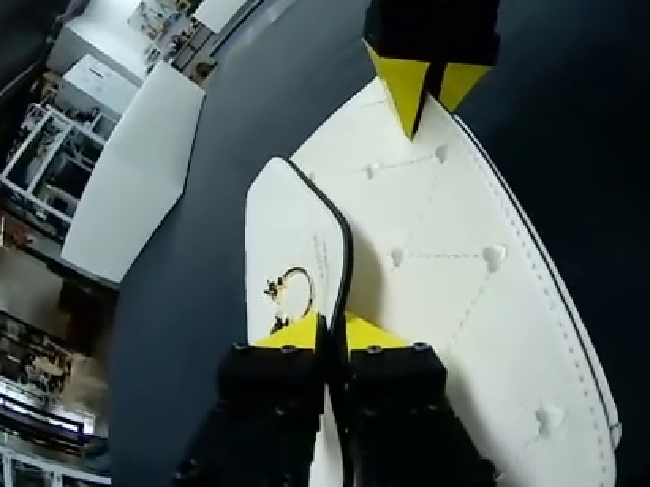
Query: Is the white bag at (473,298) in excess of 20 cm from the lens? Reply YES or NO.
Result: NO.
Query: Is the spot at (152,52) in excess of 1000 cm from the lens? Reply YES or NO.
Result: NO.
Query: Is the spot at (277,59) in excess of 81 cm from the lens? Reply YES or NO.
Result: NO.
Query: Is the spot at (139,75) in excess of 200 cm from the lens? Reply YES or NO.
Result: YES.
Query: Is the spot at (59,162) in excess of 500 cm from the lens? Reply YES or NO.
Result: NO.
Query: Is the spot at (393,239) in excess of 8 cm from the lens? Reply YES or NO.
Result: YES.
